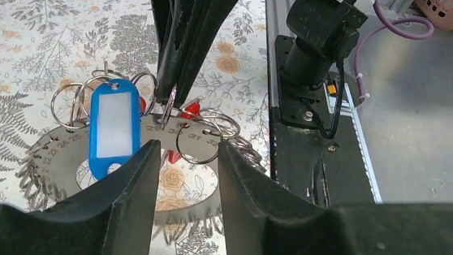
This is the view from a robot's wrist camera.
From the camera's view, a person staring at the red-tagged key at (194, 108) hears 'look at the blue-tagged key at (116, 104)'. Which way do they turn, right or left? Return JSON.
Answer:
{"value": "left"}
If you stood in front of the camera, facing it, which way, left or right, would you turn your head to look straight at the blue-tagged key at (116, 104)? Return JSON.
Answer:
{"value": "right"}
